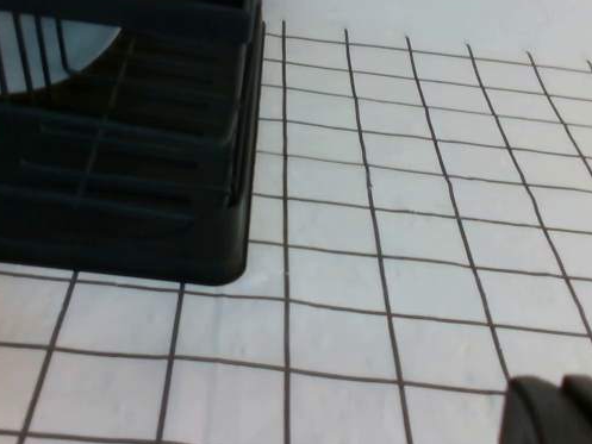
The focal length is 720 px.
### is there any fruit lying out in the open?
no, there's no fruit in view.

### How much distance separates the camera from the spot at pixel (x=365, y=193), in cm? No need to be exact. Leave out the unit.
45

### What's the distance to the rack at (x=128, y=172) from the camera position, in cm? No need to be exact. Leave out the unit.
39

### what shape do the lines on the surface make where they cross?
they make a grid of four-sided cells, like squares seen at an angle.

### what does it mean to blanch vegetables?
boil them briefly, then cool them in ice water

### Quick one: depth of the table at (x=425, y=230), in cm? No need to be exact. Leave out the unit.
43

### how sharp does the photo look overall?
a bit soft and grainy

